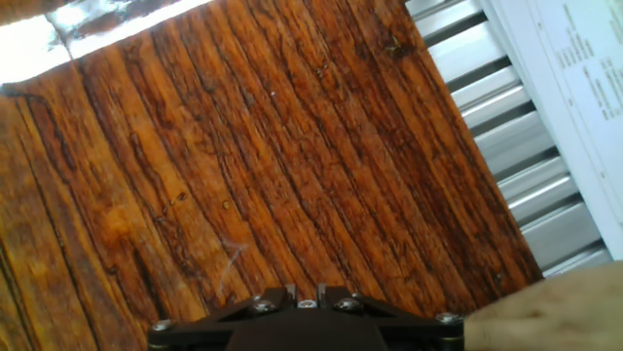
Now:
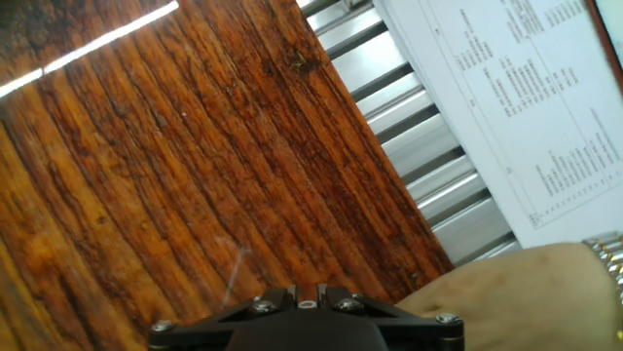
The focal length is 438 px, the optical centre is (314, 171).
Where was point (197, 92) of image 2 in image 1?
[287, 71]
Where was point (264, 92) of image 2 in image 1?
[355, 75]
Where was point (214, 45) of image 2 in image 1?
[307, 23]
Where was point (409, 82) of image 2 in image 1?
[506, 76]
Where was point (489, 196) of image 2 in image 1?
[580, 200]
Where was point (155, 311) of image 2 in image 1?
[231, 293]
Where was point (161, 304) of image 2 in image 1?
[237, 287]
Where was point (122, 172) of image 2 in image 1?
[206, 148]
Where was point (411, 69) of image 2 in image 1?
[509, 63]
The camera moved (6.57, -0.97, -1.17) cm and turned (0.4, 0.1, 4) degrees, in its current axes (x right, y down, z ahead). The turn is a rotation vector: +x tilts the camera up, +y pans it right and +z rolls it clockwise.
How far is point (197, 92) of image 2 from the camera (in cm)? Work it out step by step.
In image 1: (287, 71)
Lens distortion: small
Without the rotation = (287, 71) rotated by (-0.4, -0.1, -4) degrees = (279, 76)
Parallax in x = 279 - 197 = 82 px
Pixels from centre = 279 - 314 = -35 px
Depth = (focal length × move right - pixels from centre × move ahead) / parallax = (438 × 6.57 - (-35) × (-1.17)) / 82 = (2877.66 - 40.95) / 82 = 2836.71 / 82 = 34.6 cm
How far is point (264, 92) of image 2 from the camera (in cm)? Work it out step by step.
In image 1: (355, 75)
Lens distortion: small
Without the rotation = (355, 75) rotated by (-0.4, -0.1, -4) degrees = (347, 76)
Parallax in x = 347 - 264 = 83 px
Pixels from centre = 347 - 314 = 33 px
Depth = (focal length × move right - pixels from centre × move ahead) / parallax = (438 × 6.57 - 33 × (-1.17)) / 83 = (2877.66 - (-38.61)) / 83 = 2916.27 / 83 = 35.1 cm
